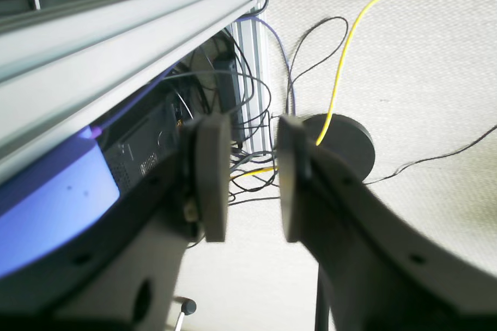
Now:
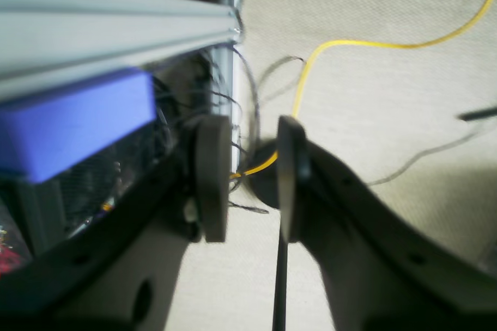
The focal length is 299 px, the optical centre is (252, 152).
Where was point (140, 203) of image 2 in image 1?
on the gripper
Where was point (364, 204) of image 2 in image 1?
on the gripper
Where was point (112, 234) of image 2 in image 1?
on the gripper
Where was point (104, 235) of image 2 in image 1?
on the gripper
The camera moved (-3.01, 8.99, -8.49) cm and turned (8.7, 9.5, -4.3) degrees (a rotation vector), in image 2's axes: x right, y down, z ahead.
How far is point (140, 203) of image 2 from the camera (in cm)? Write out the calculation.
In image 1: it moves with the camera, so can't triangulate
Depth by eye ≈ 7.4 cm
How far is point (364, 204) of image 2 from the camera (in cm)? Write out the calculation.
In image 1: it moves with the camera, so can't triangulate
Depth by eye ≈ 7.1 cm
